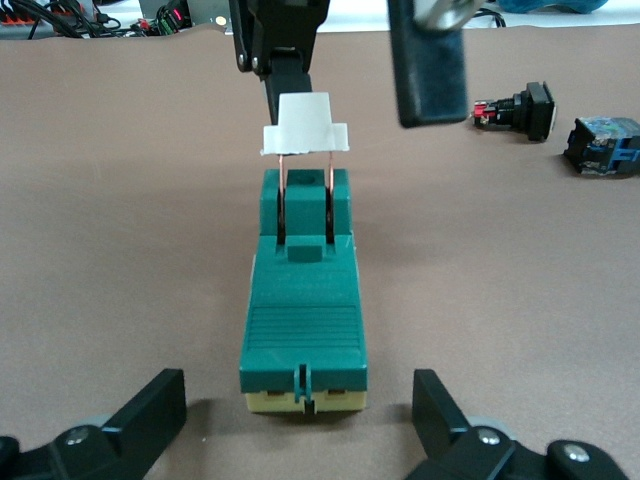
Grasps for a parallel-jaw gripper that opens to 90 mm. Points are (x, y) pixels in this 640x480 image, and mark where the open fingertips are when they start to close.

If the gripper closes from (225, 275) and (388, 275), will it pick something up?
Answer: Yes

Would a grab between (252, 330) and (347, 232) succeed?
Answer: No

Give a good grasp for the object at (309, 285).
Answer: [[231, 290], [380, 288]]

